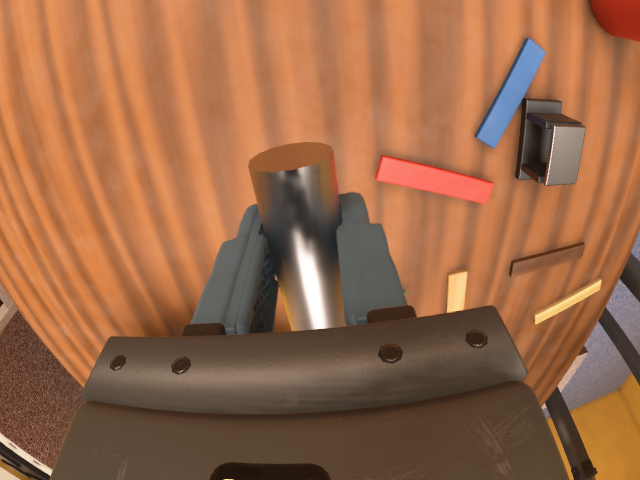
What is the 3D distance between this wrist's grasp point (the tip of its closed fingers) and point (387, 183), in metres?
0.193

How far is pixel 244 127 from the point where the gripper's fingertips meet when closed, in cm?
18.0

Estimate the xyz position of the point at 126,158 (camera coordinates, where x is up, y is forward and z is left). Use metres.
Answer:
(0.086, 0.301, 0.205)

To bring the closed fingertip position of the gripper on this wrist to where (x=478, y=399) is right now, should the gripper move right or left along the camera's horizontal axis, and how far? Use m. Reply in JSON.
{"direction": "right", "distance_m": 0.033}

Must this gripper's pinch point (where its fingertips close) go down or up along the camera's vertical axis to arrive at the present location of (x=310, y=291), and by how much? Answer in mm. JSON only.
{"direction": "down", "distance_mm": 28}

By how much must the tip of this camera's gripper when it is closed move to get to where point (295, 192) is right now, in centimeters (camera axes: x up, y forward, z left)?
(0.9, -4.4, 0.2)

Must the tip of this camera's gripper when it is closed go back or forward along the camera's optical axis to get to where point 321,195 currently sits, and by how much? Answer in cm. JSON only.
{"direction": "back", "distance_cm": 3.9}

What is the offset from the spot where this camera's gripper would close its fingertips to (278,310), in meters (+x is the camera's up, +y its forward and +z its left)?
(-0.099, 0.267, 0.048)

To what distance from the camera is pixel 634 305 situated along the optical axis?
161.2 cm

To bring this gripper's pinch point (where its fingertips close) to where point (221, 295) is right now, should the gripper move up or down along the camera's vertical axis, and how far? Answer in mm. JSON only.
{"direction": "down", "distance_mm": 24}

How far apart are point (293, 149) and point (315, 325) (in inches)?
3.03

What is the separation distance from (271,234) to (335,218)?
0.025 m

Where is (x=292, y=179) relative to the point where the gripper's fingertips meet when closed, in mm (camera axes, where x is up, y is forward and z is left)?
(13, -46, 3)

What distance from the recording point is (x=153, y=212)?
33.7 cm

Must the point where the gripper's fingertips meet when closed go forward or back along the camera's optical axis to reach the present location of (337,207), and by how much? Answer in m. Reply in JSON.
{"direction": "back", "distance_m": 0.028}

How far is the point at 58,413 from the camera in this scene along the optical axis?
0.600m

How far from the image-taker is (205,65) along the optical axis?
256 mm

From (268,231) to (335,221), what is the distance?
2.6 centimetres

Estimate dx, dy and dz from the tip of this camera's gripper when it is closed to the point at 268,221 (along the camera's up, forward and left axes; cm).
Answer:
(0.0, -3.3, 1.3)

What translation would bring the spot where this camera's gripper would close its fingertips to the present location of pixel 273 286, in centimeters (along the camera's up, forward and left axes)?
(-2.6, -2.1, 1.3)
